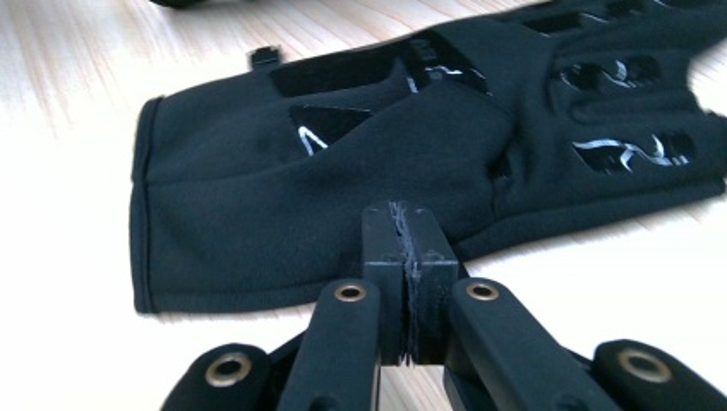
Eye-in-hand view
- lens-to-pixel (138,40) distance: 0.176 metres.
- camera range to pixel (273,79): 0.151 metres.
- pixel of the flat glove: (360,172)
